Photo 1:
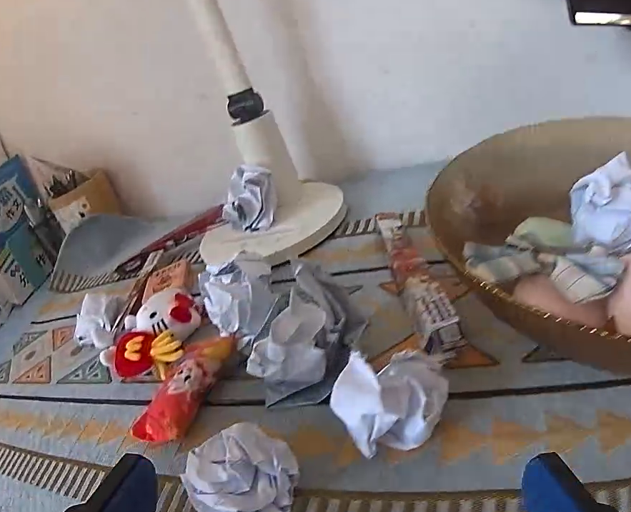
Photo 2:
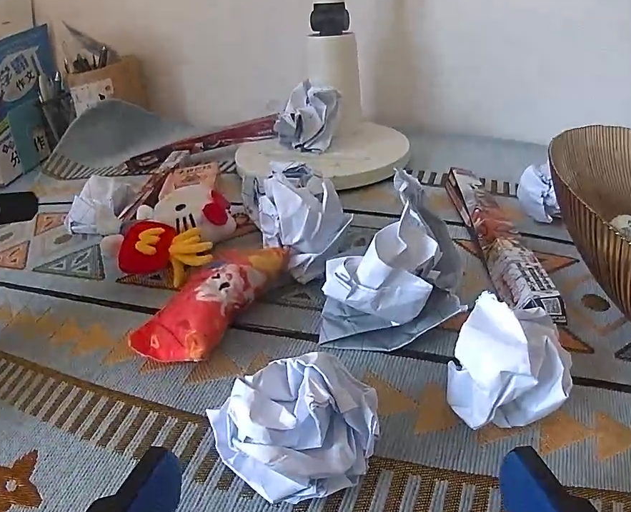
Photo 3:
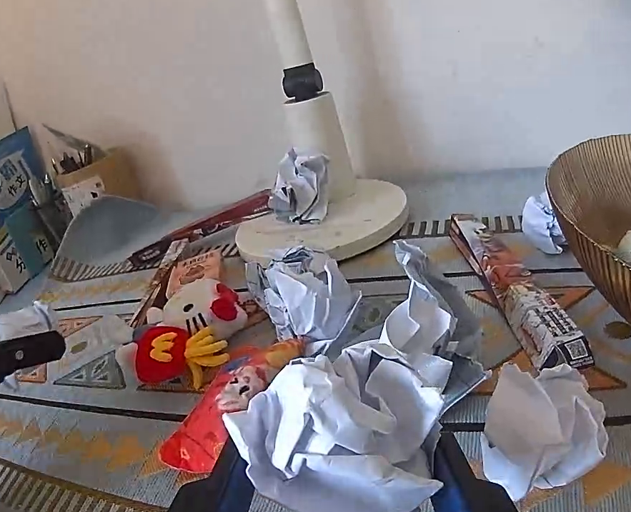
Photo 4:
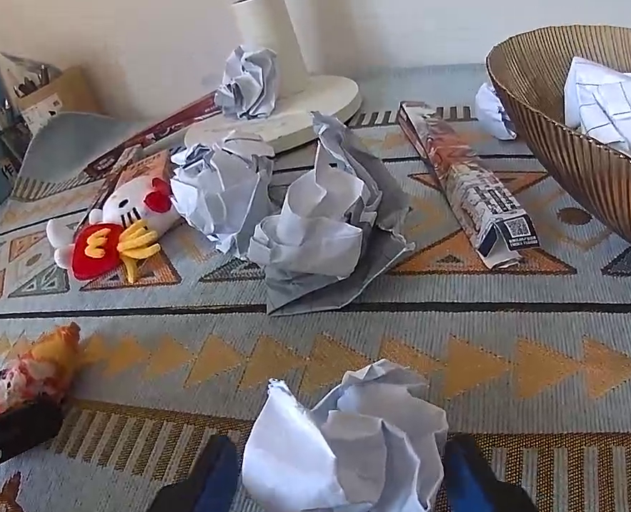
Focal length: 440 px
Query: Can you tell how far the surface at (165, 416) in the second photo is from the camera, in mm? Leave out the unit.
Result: 179
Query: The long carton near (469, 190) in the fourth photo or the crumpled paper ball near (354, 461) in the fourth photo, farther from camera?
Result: long carton
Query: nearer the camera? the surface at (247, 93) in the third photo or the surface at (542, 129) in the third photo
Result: surface at (542, 129) in the third photo
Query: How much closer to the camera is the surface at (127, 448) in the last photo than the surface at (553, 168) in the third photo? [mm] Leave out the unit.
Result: 79
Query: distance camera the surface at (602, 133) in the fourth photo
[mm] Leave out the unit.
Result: 137
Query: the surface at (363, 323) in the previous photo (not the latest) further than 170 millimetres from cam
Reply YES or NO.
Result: YES
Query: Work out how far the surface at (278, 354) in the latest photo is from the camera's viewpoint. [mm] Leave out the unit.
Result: 179
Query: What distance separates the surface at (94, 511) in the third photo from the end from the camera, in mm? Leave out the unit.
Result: 70
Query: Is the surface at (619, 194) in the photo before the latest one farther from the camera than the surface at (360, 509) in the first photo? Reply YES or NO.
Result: YES
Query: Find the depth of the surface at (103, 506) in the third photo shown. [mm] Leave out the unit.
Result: 184
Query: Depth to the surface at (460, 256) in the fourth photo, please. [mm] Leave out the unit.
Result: 196
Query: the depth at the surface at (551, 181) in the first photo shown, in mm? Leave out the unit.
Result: 318
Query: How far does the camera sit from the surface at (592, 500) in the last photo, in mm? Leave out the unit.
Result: 99
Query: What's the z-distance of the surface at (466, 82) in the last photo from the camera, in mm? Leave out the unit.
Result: 362
